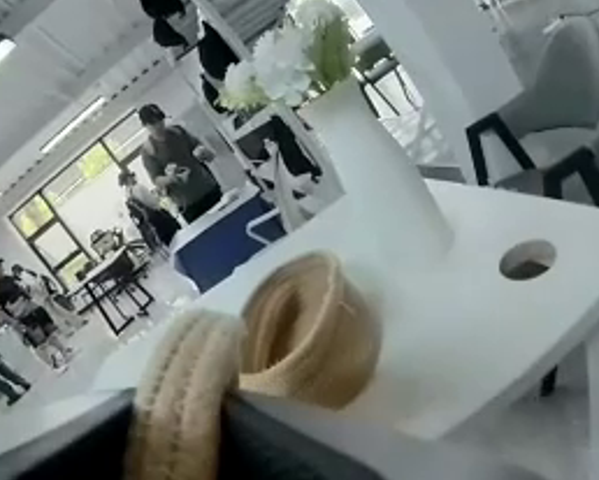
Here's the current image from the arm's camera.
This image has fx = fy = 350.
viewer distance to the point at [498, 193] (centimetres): 47
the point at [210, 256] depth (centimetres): 205
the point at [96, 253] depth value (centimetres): 391
